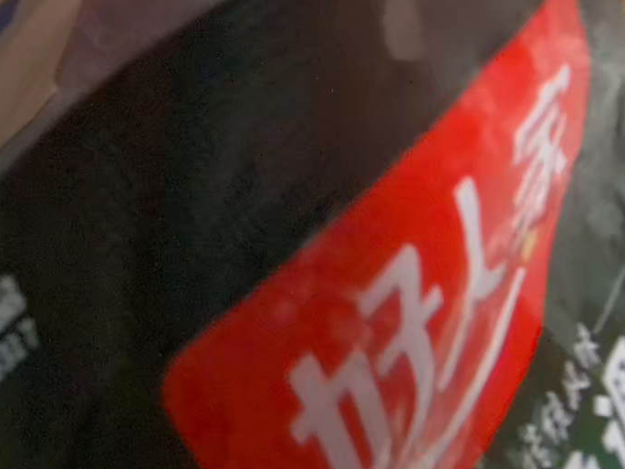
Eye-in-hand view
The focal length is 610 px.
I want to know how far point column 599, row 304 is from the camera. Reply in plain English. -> Point column 599, row 304 has a depth from the camera of 5.2 inches.
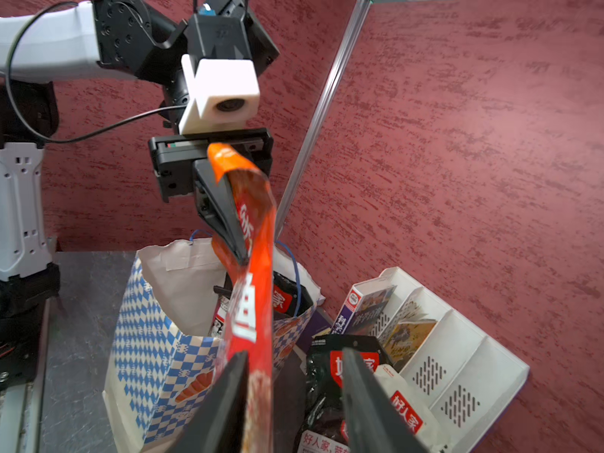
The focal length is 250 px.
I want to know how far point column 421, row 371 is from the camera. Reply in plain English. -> Point column 421, row 371 has a depth from the camera of 27.2 inches.
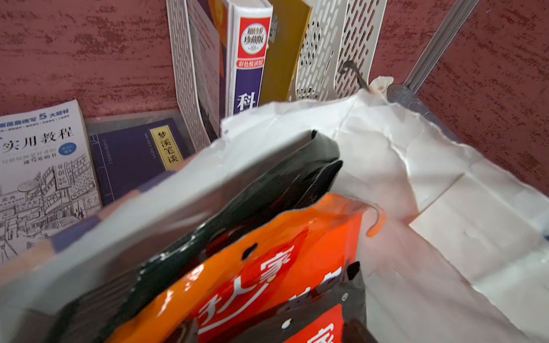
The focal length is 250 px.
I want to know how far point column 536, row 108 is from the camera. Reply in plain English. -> Point column 536, row 108 has a depth from the camera of 21.9 inches.
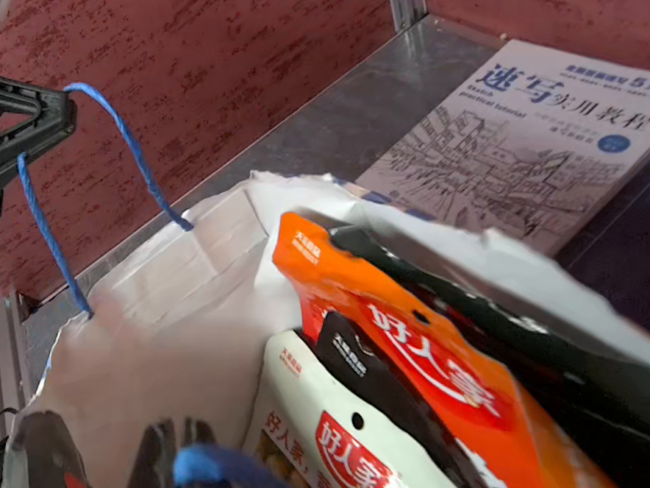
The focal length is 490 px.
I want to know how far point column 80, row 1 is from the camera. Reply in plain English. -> Point column 80, row 1 has a depth from the camera of 19.3 inches.
